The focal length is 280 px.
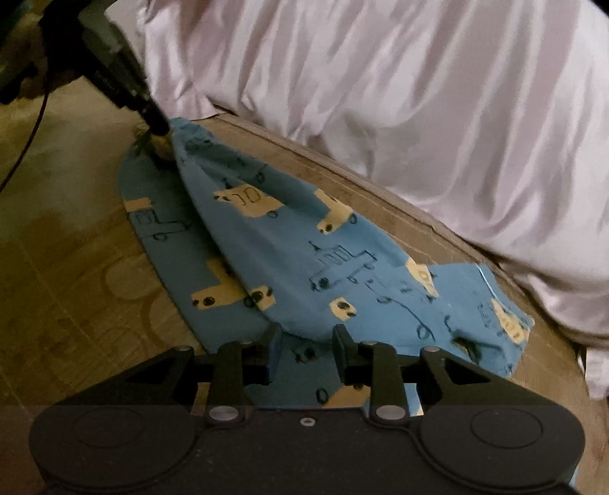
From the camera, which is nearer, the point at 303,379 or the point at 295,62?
the point at 303,379

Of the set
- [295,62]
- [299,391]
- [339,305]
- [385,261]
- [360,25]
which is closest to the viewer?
[299,391]

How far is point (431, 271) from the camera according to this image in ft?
0.987

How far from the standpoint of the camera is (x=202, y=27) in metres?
0.382

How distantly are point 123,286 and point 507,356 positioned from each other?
0.338m

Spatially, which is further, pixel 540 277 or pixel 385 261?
pixel 540 277

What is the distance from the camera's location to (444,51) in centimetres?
28.9

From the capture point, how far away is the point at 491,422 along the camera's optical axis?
0.044m

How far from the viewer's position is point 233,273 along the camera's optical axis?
0.204 metres

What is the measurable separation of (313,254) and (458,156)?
1.056 ft

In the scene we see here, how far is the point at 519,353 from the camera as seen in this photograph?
0.263m

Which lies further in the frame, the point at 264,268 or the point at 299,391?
the point at 264,268

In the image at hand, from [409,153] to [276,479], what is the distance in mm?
456

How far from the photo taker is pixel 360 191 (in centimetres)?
41.3

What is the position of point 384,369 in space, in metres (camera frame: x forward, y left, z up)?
(0.076, -0.021, -0.031)

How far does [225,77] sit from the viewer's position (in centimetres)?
43.0

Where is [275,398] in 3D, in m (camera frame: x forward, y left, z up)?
(0.138, 0.019, -0.073)

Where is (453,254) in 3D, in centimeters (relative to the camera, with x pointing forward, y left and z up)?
(37.7, -20.7, 0.9)

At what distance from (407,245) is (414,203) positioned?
0.147 metres

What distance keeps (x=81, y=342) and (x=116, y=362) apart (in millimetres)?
27

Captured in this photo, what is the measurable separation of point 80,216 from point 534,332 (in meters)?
0.569

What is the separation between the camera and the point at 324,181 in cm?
39.3

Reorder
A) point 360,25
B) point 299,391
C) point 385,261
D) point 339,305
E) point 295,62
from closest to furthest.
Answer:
1. point 299,391
2. point 339,305
3. point 385,261
4. point 360,25
5. point 295,62
